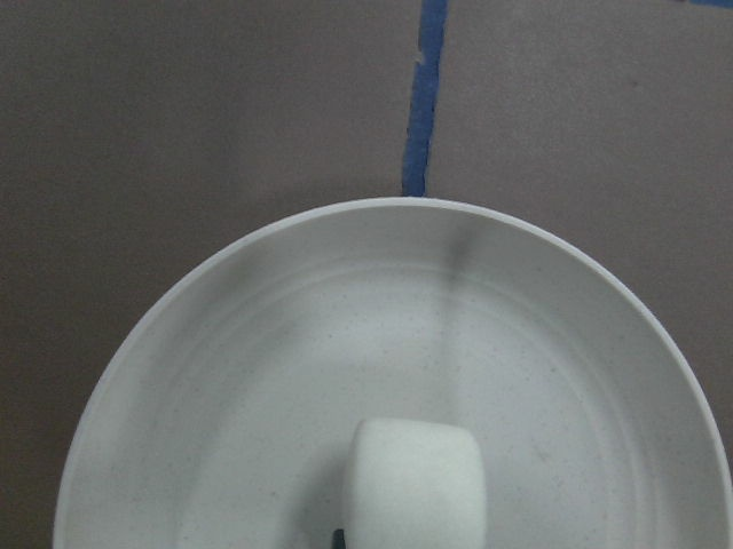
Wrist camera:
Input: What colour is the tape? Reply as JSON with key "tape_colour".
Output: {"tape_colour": "blue"}
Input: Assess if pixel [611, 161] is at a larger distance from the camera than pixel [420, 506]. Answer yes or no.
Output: yes
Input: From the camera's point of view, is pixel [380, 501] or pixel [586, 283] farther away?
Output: pixel [586, 283]
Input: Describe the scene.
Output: A round, whitish dish sits on a dull grey-brown surface, with a smooth white object with rounded corners in view over it at the bottom of the photo. A strip of blue tape runs along the surface behind the dish, and another bit of blue shows at the top right.
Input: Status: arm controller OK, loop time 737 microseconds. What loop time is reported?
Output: The reported loop time is 737 microseconds.
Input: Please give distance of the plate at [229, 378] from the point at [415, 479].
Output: roughly 7.8 centimeters
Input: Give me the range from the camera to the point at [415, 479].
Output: roughly 13.4 centimeters
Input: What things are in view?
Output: A round dish, a smooth rounded white object, and blue tape on a grey-brown surface.
